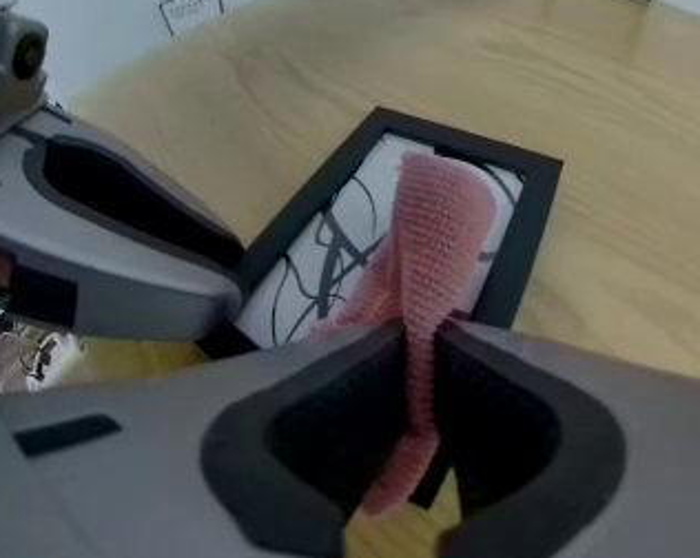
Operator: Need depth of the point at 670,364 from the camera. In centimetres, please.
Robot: 10.3
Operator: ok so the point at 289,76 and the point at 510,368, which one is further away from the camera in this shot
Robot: point at 289,76
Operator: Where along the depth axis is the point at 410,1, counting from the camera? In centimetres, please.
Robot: 26.7
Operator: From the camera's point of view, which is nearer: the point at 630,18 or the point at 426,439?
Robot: point at 426,439
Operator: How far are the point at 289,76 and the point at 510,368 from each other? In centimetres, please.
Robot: 25.9
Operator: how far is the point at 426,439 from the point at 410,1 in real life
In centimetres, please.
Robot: 37.9
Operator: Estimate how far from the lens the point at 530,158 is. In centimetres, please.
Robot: 14.2
